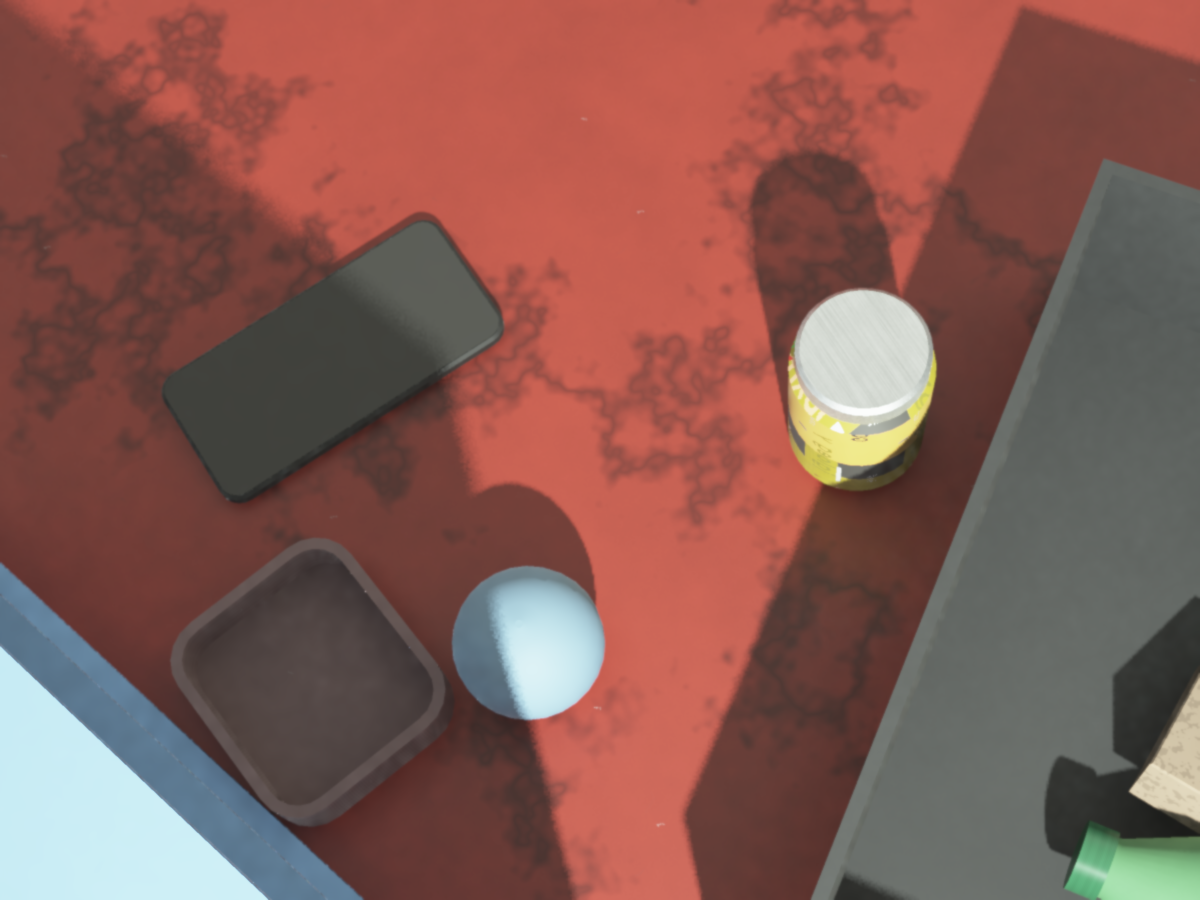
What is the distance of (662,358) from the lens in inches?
36.56

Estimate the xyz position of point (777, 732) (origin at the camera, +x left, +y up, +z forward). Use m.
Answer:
(-0.079, -0.125, 0.865)

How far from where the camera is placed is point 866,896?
0.836 m

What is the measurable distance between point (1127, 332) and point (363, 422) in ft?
1.182

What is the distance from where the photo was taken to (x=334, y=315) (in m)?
0.942

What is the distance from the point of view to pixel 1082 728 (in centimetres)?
85.1

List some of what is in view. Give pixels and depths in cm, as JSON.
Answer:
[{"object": "tray", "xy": [312, 682], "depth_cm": 88.8}, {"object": "phone", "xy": [332, 360], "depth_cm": 93.4}]

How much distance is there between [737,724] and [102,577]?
1.001 feet

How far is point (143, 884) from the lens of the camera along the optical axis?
54.0 cm

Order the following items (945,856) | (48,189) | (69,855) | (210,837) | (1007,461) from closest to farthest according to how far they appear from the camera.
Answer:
(69,855) < (210,837) < (945,856) < (1007,461) < (48,189)

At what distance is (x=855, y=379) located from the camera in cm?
80.9

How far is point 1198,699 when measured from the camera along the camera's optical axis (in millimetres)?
815

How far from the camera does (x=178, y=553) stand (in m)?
0.918

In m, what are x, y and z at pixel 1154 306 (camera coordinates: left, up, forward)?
(-0.256, 0.066, 0.900)

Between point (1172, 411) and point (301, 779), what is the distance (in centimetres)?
42.9

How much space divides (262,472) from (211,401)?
0.045 m

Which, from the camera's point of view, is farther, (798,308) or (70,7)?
(70,7)

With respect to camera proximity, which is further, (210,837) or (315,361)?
(315,361)
